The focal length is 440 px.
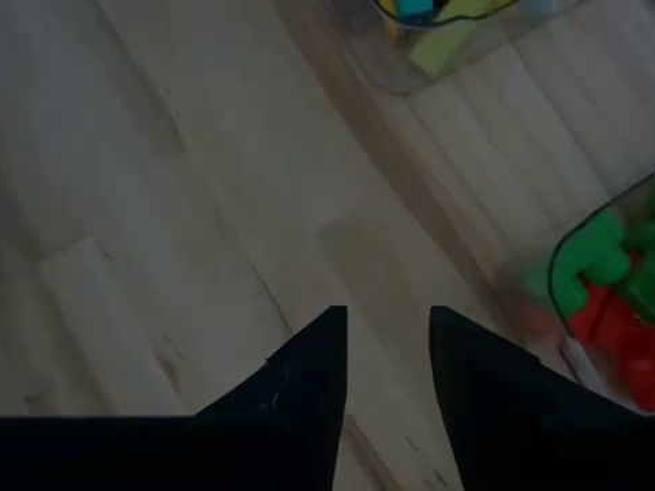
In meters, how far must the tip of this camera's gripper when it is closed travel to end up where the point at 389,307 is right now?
0.211

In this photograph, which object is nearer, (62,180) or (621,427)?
(621,427)

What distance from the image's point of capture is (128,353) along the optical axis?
31.8 centimetres

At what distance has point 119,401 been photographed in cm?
31.5

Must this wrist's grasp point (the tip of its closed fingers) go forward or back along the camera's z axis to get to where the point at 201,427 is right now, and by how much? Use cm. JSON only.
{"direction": "back", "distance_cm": 7.3}

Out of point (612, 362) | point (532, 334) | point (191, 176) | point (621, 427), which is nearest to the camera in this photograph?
point (621, 427)

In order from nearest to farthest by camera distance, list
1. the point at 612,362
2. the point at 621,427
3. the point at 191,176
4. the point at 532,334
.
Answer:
1. the point at 621,427
2. the point at 612,362
3. the point at 532,334
4. the point at 191,176

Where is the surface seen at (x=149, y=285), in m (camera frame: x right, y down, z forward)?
(-0.127, 0.029, 0.323)

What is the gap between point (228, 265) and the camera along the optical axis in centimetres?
32.3

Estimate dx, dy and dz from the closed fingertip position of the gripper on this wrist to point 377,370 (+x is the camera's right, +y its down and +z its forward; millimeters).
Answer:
(19, 69, 203)

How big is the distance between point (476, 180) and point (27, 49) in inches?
13.86

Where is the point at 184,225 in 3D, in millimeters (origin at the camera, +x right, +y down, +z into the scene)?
(-103, -14, 327)

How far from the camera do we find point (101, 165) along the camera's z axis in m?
0.334

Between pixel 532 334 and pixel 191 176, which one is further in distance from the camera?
pixel 191 176

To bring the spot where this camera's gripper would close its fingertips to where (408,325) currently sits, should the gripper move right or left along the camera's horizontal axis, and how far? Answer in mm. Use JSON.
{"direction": "right", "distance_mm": 42}

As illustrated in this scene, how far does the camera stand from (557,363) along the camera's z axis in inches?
12.10

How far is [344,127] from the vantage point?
1.088ft

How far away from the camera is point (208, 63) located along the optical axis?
340 millimetres

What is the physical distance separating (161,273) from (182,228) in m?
0.035

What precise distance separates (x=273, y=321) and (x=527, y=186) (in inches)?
8.32

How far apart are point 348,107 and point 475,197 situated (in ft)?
0.381

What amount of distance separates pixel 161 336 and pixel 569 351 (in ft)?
0.955

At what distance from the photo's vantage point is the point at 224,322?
1.045ft

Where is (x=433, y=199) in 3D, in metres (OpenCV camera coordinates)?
(0.078, -0.034, 0.324)

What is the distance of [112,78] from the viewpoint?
1.118ft

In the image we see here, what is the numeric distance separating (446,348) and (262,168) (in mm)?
260

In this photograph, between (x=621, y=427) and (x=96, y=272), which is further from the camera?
(x=96, y=272)
